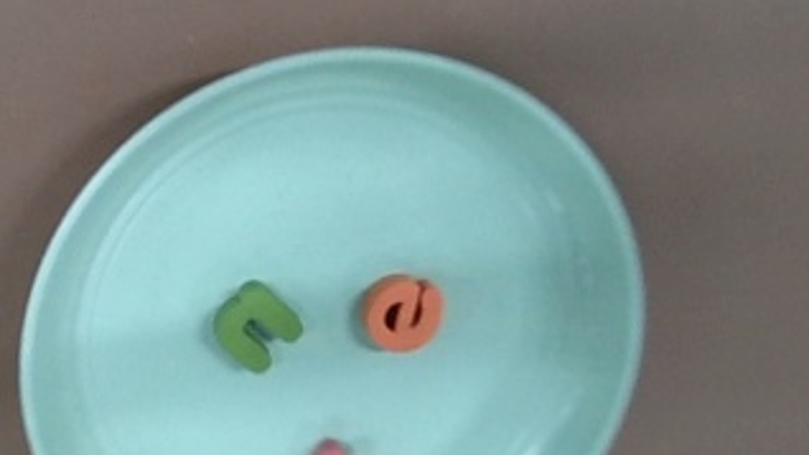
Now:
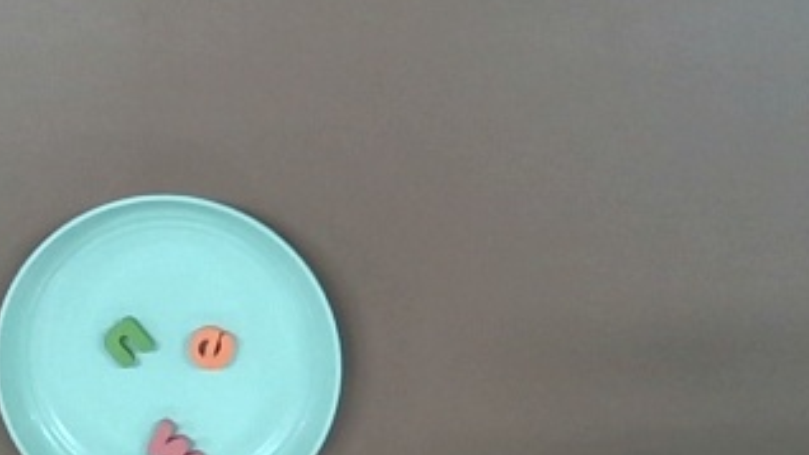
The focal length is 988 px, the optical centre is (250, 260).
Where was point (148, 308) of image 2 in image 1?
[288, 262]
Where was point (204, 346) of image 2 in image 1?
[395, 314]
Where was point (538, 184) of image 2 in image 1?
out of view
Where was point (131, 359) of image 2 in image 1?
[262, 355]
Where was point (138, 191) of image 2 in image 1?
[253, 43]
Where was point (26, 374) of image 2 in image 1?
[79, 409]
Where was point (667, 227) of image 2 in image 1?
out of view
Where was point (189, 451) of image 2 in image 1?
out of view
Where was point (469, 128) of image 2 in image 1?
out of view
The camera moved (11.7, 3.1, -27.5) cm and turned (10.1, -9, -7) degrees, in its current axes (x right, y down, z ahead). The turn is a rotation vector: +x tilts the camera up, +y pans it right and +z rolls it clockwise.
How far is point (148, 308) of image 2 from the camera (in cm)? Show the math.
Match in image 1: (288, 262)
Lens distortion: small
Corrected for the turn = (288, 262) rotated by (-10.1, 9, 7) degrees = (436, 454)
Parallax in x = 436 - 148 = 288 px
Pixels from centre = 436 - 250 = 186 px
Depth = (focal length · move right - pixels from centre · move ahead) / parallax = (988 · 11.7 - 186 · (-27.5)) / 288 = (11559.6 - (-5115)) / 288 = 16674.6 / 288 = 57.9 cm
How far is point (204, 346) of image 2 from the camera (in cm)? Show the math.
Match in image 1: (395, 314)
Lens distortion: small
Corrected for the turn = (395, 314) rotated by (-10.1, 9, 7) degrees = (546, 526)
Parallax in x = 546 - 204 = 342 px
Pixels from centre = 546 - 250 = 296 px
Depth = (focal length · move right - pixels from centre · move ahead) / parallax = (988 · 11.7 - 296 · (-27.5)) / 342 = (11559.6 - (-8140)) / 342 = 19699.6 / 342 = 57.6 cm
